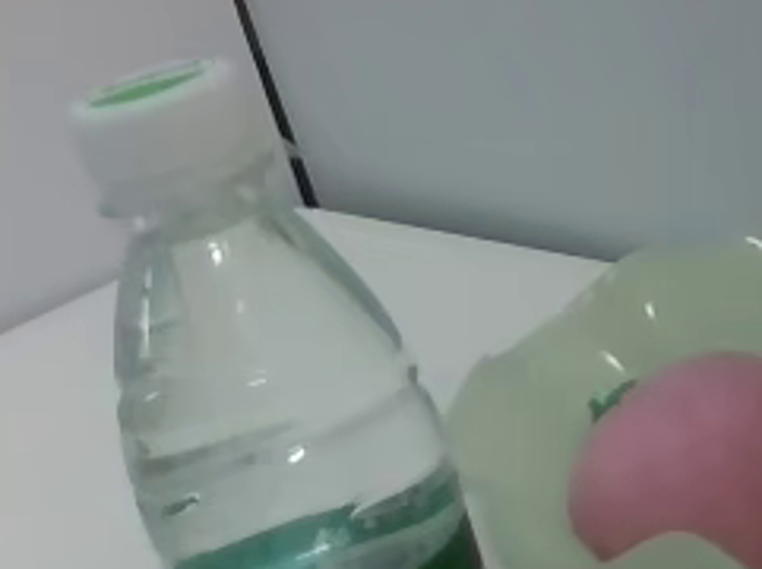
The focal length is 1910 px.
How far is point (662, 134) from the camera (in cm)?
66.4
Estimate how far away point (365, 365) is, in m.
0.352
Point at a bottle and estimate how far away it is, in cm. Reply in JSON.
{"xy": [301, 504], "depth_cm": 34.8}
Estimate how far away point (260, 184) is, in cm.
34.4
